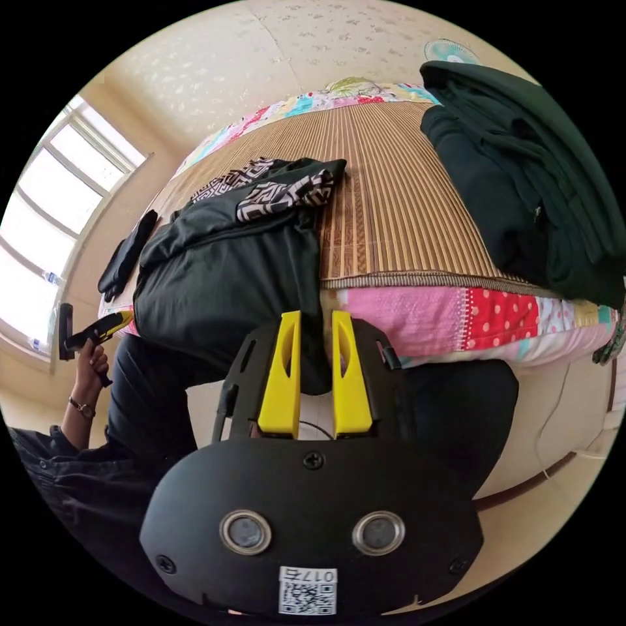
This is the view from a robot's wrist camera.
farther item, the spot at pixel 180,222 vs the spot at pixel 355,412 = the spot at pixel 180,222
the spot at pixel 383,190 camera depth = 18.4 centimeters
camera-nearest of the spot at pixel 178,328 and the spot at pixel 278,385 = the spot at pixel 278,385
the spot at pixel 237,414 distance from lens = 6.1 centimeters
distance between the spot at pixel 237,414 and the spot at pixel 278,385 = 2.1 centimeters
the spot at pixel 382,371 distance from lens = 7.8 centimeters
